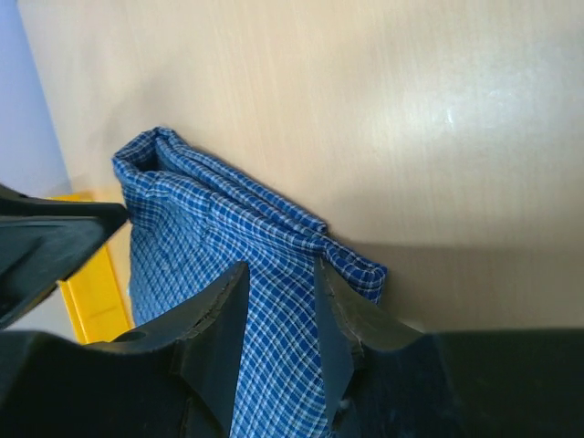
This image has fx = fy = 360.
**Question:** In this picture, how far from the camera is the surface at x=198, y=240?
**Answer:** 0.210 m

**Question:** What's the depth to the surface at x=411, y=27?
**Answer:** 0.102 m

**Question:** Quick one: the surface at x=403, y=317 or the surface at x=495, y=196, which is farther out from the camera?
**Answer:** The surface at x=403, y=317

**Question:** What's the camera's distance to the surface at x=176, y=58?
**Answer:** 0.217 m

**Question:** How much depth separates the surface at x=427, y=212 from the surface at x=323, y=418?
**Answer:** 0.029 m

